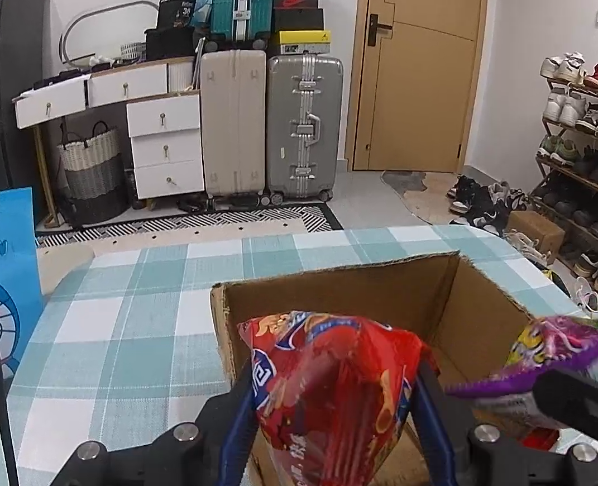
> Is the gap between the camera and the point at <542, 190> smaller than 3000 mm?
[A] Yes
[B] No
[A] Yes
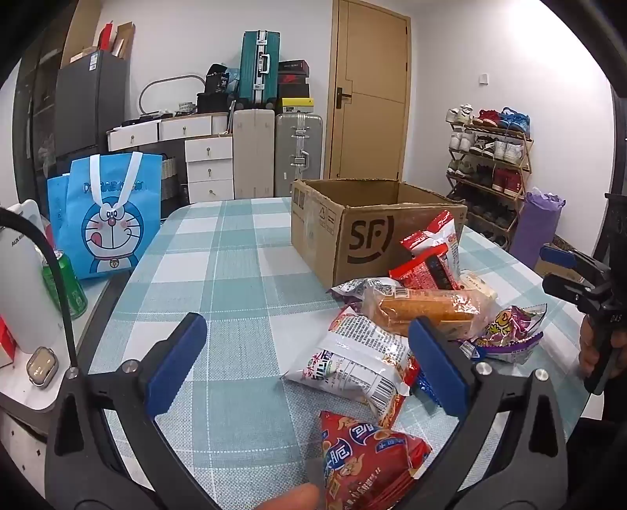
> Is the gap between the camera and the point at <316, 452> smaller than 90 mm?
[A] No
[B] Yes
[A] No
